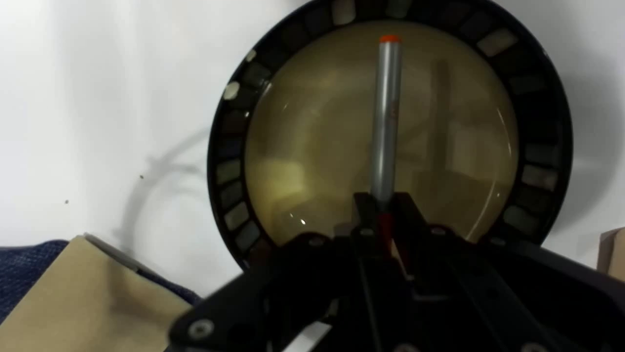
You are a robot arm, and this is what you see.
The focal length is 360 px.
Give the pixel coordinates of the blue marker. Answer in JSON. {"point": null}
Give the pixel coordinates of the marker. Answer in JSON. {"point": [387, 117]}
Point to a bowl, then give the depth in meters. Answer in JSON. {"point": [313, 146], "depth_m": 0.239}
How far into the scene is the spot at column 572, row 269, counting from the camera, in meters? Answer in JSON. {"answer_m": 0.105}
